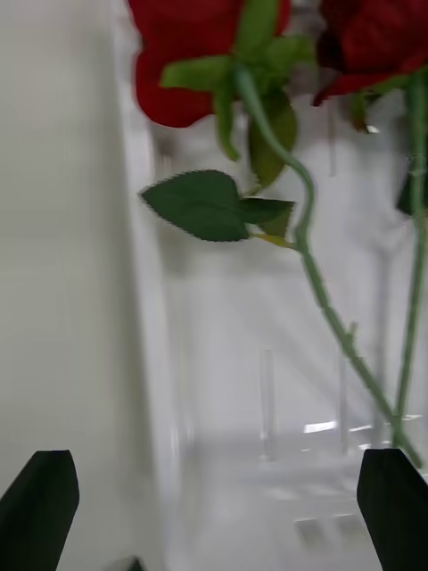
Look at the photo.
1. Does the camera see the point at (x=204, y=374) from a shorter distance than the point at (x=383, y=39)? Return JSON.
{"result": false}
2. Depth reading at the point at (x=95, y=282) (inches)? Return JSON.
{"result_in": 8.7}
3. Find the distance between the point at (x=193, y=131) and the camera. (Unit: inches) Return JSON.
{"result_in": 8.4}
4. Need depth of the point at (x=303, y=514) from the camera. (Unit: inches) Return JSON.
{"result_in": 9.2}
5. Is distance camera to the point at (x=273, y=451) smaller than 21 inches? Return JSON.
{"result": true}
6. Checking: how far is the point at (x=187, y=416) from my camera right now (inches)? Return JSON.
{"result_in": 8.9}
